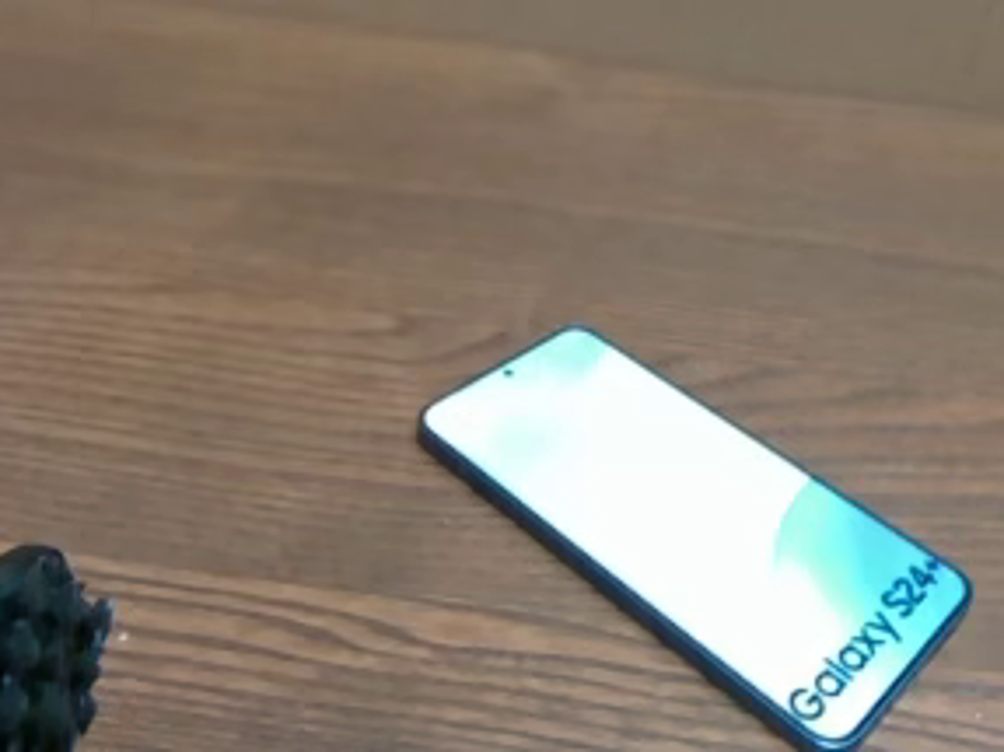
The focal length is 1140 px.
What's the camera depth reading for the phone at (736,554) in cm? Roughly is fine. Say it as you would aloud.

Thirty-two centimetres.

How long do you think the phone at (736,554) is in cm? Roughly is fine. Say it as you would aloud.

Sixteen centimetres.

